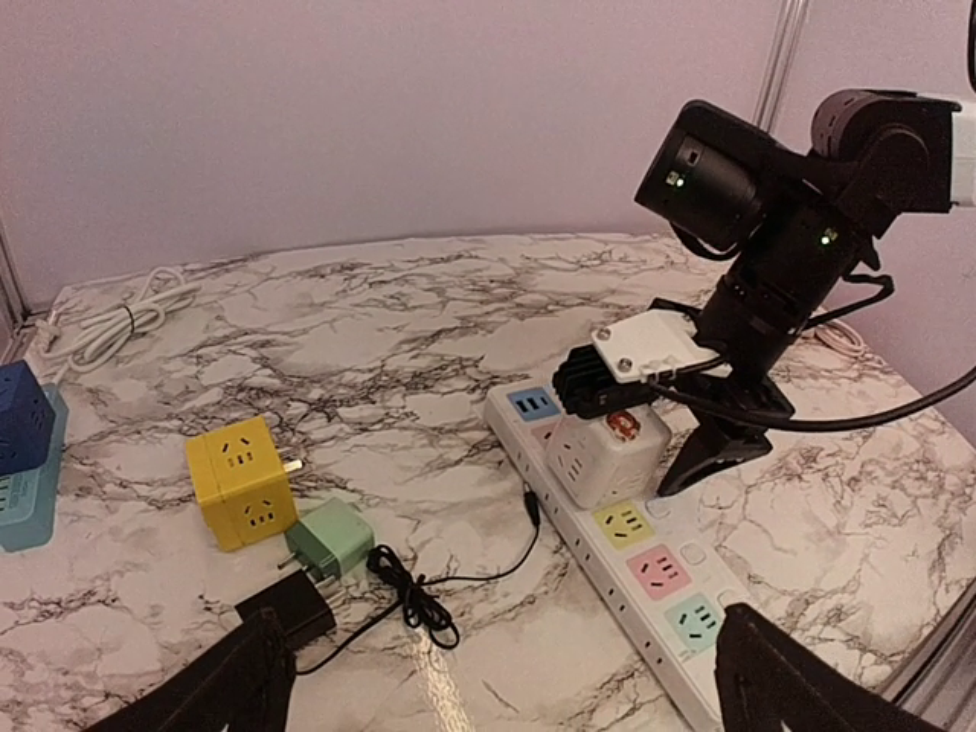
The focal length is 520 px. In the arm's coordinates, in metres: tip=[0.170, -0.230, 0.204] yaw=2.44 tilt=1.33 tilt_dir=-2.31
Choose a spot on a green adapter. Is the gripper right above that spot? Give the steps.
Green adapter: at (328, 537)
Where the gripper would land: below the picture
Error right in the picture ≈ -0.083 m
Error up in the picture ≈ 0.130 m
Picture right, in the arm's axes = (cos(yaw), sin(yaw)) = (cos(2.44), sin(2.44)) = (-0.764, 0.645)
Picture up, in the arm's axes = (-sin(yaw), cos(yaw)) = (-0.645, -0.764)
Move = error right × picture right + error up × picture up = -0.083 × (-0.764, 0.645) + 0.130 × (-0.645, -0.764) = (-0.020, -0.153) m
New position = tip + move = (0.170, -0.230) + (-0.020, -0.153) = (0.150, -0.383) m
Length of the move = √((-0.020)² + (-0.153)²) = 0.154 m
Lined up (within 0.02 m)? 0.154 ≥ 0.02, so no
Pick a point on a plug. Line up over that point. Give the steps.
Plug: at (610, 450)
Where the gripper would land: below the picture
Error right in the picture ≈ 0.080 m
Error up in the picture ≈ 0.164 m
Picture right, in the arm's axes = (cos(yaw), sin(yaw)) = (cos(2.44), sin(2.44)) = (-0.764, 0.645)
Picture up, in the arm's axes = (-sin(yaw), cos(yaw)) = (-0.645, -0.764)
Move = error right × picture right + error up × picture up = 0.080 × (-0.764, 0.645) + 0.164 × (-0.645, -0.764) = (-0.167, -0.074) m
New position = tip + move = (0.170, -0.230) + (-0.167, -0.074) = (0.003, -0.304) m
Length of the move = √((-0.167)² + (-0.074)²) = 0.183 m
Lined up before the move (within 0.02 m)? 0.183 ≥ 0.02, so no
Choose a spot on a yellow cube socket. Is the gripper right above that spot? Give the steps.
Yellow cube socket: at (240, 482)
Where the gripper would land: below the picture
Error right in the picture ≈ -0.137 m
Error up in the picture ≈ 0.138 m
Picture right, in the arm's axes = (cos(yaw), sin(yaw)) = (cos(2.44), sin(2.44)) = (-0.764, 0.645)
Picture up, in the arm's axes = (-sin(yaw), cos(yaw)) = (-0.645, -0.764)
Move = error right × picture right + error up × picture up = -0.137 × (-0.764, 0.645) + 0.138 × (-0.645, -0.764) = (0.016, -0.194) m
New position = tip + move = (0.170, -0.230) + (0.016, -0.194) = (0.186, -0.424) m
Length of the move = √(0.016² + (-0.194)²) = 0.195 m
Lined up (within 0.02 m)? 0.195 ≥ 0.02, so no
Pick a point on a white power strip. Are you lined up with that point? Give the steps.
White power strip: at (671, 580)
Where the gripper would land: below the picture
Error right in the picture ≈ 0.130 m
Error up in the picture ≈ 0.109 m
Picture right, in the arm's axes = (cos(yaw), sin(yaw)) = (cos(2.44), sin(2.44)) = (-0.764, 0.645)
Picture up, in the arm's axes = (-sin(yaw), cos(yaw)) = (-0.645, -0.764)
Move = error right × picture right + error up × picture up = 0.130 × (-0.764, 0.645) + 0.109 × (-0.645, -0.764) = (-0.170, 0.001) m
New position = tip + move = (0.170, -0.230) + (-0.170, 0.001) = (0.000, -0.229) m
Length of the move = √((-0.170)² + 0.001²) = 0.170 m
Lined up (within 0.02 m)? 0.170 ≥ 0.02, so no
